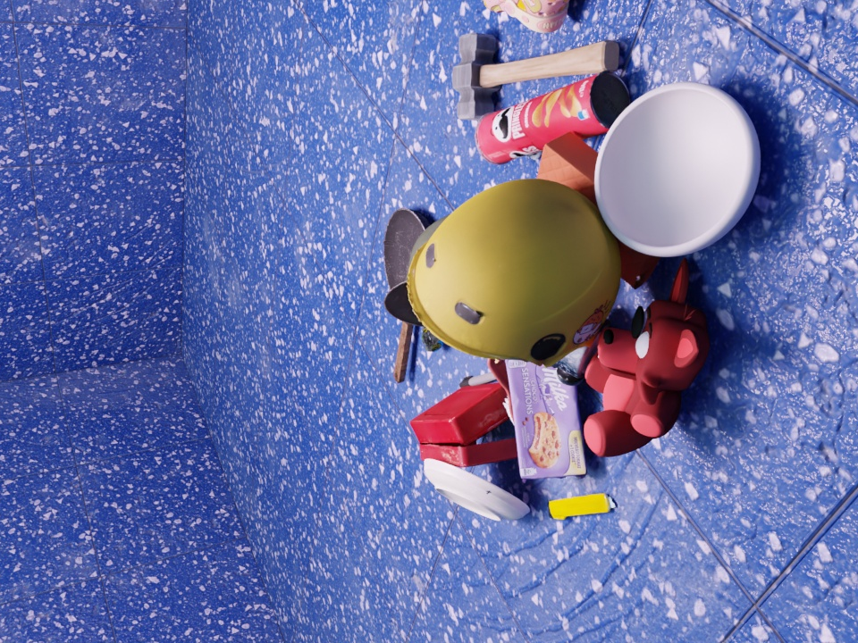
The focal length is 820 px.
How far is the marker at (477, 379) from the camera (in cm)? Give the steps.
Opposite edges: (459, 384), (495, 377)
Physical size parallel to the image plane ≈ 6.1 cm
Size in the image = √((495 − 459)² + (384 − 377)²) = 37 px
Distance from the camera = focal length × physical size ÷ size in the image = 820 × 6.1 ÷ 37 = 135.2 cm
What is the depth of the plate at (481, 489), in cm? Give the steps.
Opposite edges: (423, 465), (526, 514)
Physical size parallel to the image plane ≈ 17.8 cm
Size in the image = √((526 − 423)² + (514 − 465)²) = 114 px
Distance from the camera = focal length × physical size ÷ size in the image = 820 × 17.8 ÷ 114 = 128.0 cm
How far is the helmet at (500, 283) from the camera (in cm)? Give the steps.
Opposite edges: (406, 272), (620, 272)
Physical size parallel to the image plane ≈ 23.1 cm
Size in the image = 620 − 406 = 214 px
Distance from the camera = focal length × physical size ÷ size in the image = 820 × 23.1 ÷ 214 = 88.5 cm
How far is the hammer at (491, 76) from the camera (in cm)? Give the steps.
Opposite edges: (453, 67), (618, 67)
Physical size parallel to the image plane ≈ 21.7 cm
Size in the image = 618 − 453 = 165 px
Distance from the camera = focal length × physical size ÷ size in the image = 820 × 21.7 ÷ 165 = 107.8 cm
